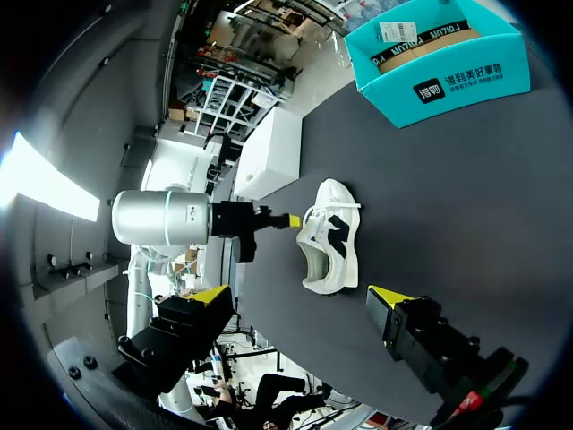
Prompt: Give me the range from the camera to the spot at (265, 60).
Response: Around 326.4 centimetres.

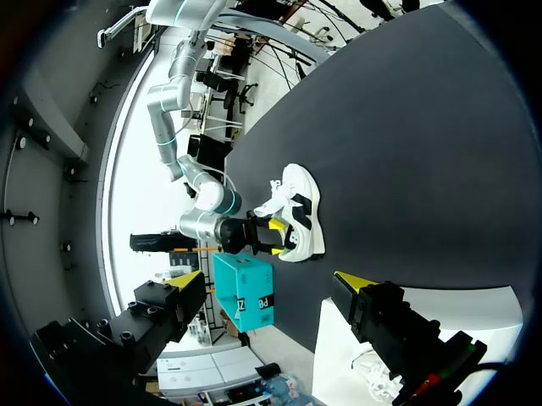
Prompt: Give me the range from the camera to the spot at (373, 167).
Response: Around 34.2 centimetres.

